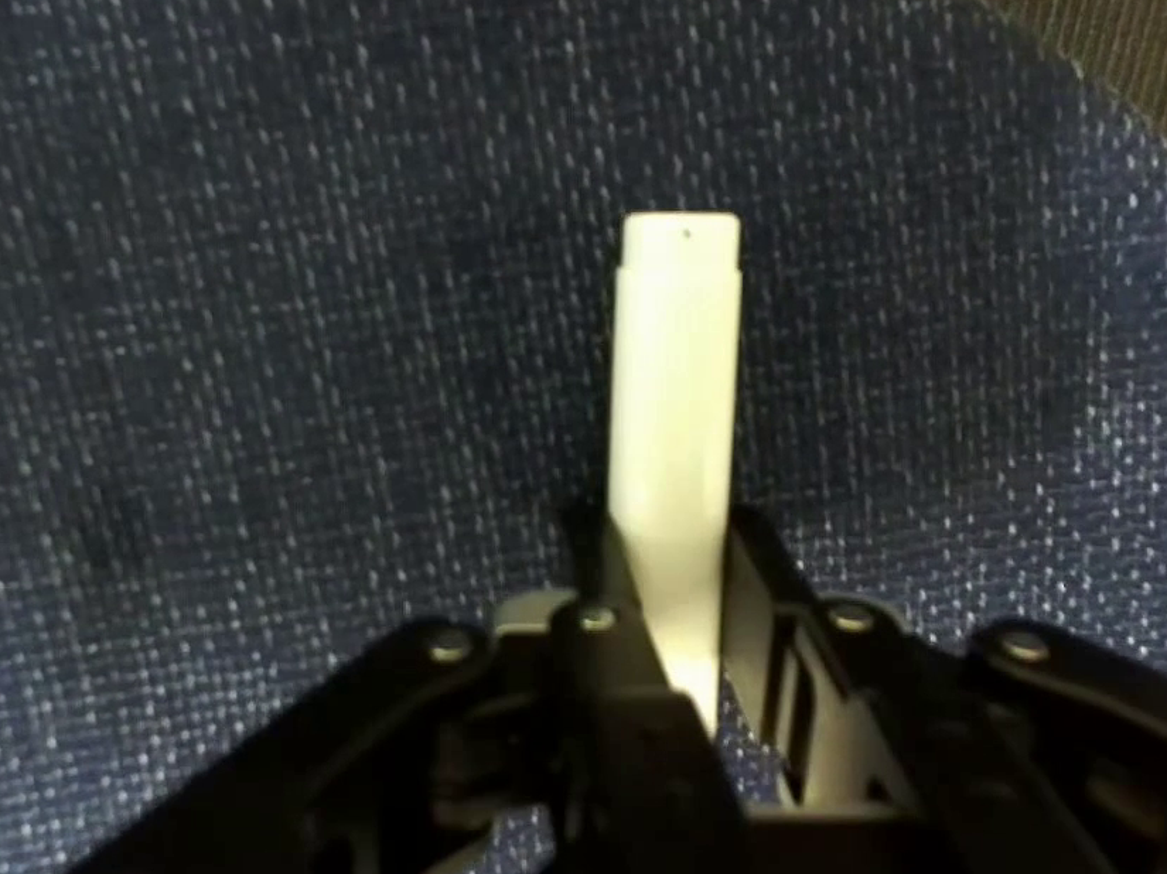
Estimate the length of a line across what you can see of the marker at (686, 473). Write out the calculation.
Real size ≈ 1.8 cm
Edge pixels: (609, 470), (732, 476)
Size in the image = √((732 − 609)² + (476 − 470)²) = 123 px
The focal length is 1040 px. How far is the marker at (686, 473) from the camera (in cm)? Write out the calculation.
Distance = focal length × real size / size in the image = 1040 × 1.8 / 123 = 15.2 cm
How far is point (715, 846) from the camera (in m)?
0.081
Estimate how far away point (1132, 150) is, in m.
0.156
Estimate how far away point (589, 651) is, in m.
0.120
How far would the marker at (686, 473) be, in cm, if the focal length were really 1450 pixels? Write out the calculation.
Distance = focal length × real size / size in the image = 1450 × 1.8 / 123 = 21.2 cm
